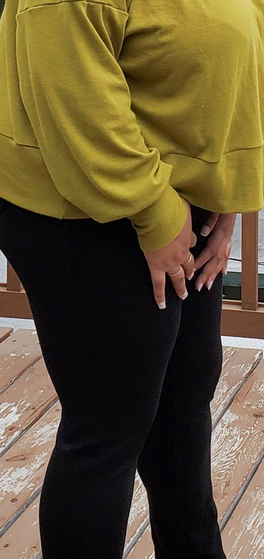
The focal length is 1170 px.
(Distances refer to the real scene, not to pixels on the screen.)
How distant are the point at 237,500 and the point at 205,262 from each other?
2.66ft

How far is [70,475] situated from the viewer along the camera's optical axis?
4.96ft

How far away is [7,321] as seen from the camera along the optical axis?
10.4 ft

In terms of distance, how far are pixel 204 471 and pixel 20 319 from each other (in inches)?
54.1

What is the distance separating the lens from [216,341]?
1725 millimetres

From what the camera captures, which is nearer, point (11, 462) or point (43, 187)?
point (43, 187)

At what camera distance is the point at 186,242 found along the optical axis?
4.72ft

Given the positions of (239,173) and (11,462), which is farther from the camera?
(11,462)

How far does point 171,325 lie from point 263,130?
29cm

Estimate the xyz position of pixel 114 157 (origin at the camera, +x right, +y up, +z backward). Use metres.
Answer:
(-0.02, 0.14, -1.31)

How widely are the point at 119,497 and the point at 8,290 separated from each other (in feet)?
5.02

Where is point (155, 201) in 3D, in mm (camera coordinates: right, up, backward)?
(28, 91, -1361)

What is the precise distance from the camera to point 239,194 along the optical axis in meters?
1.50

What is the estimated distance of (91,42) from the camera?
4.15ft

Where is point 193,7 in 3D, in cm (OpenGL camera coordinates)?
(7, 31, -131)

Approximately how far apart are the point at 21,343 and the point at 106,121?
1.77 m

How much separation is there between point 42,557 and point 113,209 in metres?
0.61

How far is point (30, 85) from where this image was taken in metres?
1.34

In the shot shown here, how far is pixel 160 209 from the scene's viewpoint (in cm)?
137

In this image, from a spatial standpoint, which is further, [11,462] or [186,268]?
[11,462]

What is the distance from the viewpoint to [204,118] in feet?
4.55
